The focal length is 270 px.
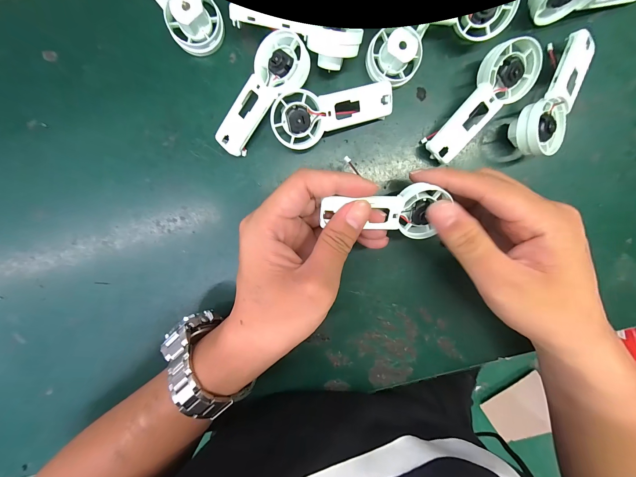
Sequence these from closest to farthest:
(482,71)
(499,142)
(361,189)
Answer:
(361,189) → (482,71) → (499,142)

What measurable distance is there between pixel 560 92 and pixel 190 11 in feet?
0.881

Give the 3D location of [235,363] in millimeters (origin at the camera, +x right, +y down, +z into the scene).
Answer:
(-52, 79, 171)

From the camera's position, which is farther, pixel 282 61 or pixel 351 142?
pixel 351 142

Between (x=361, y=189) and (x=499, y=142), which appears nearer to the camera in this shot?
(x=361, y=189)

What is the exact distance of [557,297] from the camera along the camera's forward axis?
6.24 inches

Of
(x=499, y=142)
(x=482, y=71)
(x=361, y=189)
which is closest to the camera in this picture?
(x=361, y=189)

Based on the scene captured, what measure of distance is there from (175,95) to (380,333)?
26.7 centimetres

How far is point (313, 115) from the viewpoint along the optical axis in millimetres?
202

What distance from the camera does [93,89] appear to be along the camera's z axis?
215mm

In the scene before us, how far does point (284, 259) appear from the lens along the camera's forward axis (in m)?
0.163

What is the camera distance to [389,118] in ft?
0.719

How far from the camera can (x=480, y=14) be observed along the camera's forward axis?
19.0 cm

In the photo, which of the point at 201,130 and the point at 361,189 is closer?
the point at 361,189

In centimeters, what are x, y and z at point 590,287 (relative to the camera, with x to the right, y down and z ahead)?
(16.3, 3.0, 16.2)

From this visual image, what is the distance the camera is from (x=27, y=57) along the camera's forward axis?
21.0 centimetres

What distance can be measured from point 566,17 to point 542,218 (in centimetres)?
17.7

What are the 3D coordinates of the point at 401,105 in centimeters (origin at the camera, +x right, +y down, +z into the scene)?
(6.7, -10.8, 21.8)

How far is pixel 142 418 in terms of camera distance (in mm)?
186

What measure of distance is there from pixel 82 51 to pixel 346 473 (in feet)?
1.218

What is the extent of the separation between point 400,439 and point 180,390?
0.560 feet

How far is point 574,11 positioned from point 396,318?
0.900ft

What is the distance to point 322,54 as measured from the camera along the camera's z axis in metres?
0.195
